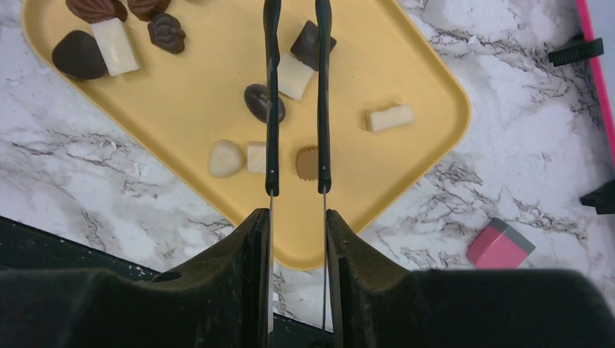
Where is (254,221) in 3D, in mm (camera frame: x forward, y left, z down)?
(123, 22, 18)

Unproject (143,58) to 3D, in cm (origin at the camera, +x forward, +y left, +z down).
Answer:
(24.4, 12.9, -9.2)

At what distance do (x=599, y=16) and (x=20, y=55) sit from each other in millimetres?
445

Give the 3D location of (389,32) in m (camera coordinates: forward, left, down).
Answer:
(0.255, -0.065, -0.116)

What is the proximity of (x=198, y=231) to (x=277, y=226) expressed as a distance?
0.073 m

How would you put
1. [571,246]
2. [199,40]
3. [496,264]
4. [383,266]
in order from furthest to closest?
[571,246] > [496,264] > [199,40] > [383,266]

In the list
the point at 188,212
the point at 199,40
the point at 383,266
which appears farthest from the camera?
the point at 188,212

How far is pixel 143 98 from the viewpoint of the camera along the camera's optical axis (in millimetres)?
252

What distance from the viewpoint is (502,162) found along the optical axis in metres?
0.298

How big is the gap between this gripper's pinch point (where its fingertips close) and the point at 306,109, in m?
0.139

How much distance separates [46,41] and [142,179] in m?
0.122

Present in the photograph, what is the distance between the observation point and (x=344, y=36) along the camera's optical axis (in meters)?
0.253

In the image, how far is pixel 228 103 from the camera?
259 millimetres

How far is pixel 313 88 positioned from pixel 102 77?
166 mm

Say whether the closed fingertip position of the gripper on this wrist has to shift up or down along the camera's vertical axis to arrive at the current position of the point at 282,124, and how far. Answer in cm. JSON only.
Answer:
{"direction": "up", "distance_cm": 6.3}

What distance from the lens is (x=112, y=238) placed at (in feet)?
0.927

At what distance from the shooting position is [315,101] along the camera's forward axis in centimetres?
26.4

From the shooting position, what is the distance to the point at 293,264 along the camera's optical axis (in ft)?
0.978

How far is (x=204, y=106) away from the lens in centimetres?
25.8

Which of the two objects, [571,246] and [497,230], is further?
[571,246]

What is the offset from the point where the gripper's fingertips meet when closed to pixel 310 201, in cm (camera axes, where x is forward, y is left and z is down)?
(13.9, -0.7, 0.5)

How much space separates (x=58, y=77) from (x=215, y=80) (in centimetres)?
12.2

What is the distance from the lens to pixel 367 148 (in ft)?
0.915

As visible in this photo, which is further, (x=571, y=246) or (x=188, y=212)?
(x=571, y=246)

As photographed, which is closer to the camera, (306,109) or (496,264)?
(306,109)

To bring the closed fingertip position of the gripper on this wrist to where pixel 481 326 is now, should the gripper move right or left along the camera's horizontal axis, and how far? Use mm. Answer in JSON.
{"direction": "right", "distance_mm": 22}

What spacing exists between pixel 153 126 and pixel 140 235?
10.1 cm
